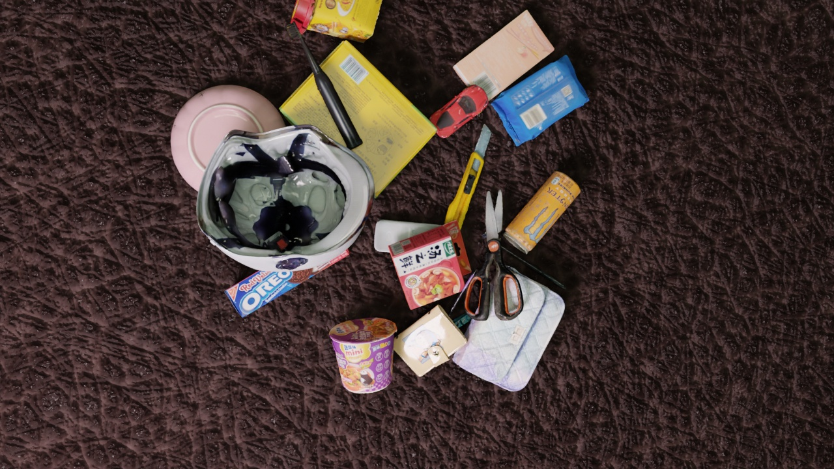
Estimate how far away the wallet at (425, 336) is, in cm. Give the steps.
Opposite edges: (404, 362), (454, 323)
Physical size ≈ 10.8 cm
Size in the image = sqrt((454 - 404)^2 + (362 - 323)^2) = 63 px
Focal length ≈ 600 px
Distance from the camera = focal length * physical size / size in the image = 600 * 10.8 / 63 = 102.9 cm
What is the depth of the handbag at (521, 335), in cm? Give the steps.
Opposite edges: (536, 281), (484, 380)
Physical size ≈ 19.3 cm
Size in the image = sqrt((536 - 484)^2 + (380 - 281)^2) = 112 px
Distance from the camera = focal length * physical size / size in the image = 600 * 19.3 / 112 = 103.4 cm
